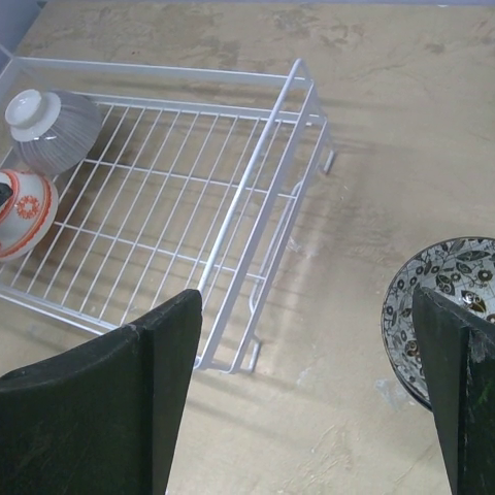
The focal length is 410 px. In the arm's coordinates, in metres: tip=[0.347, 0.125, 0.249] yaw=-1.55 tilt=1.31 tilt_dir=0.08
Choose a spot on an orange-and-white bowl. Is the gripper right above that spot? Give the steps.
Orange-and-white bowl: at (19, 211)
Where the gripper would land: (375, 373)
Offset right in the image ≈ -0.360 m
Offset up in the image ≈ 0.170 m
Image right, in the arm's axes = (cos(yaw), sin(yaw)) = (cos(-1.55), sin(-1.55)) = (0.021, -1.000)
Image up, in the arm's axes = (-sin(yaw), cos(yaw)) = (1.000, 0.021)
Move = offset right · image right + offset up · image up = -0.360 · (0.021, -1.000) + 0.170 · (1.000, 0.021) = (0.162, 0.364) m
Goal = tip + move = (0.347, 0.125) + (0.162, 0.364) = (0.509, 0.489) m
Distance to move = √(0.162² + 0.364²) = 0.398 m
Lined up (within 0.02 m)? 0.398 ≥ 0.02, so no
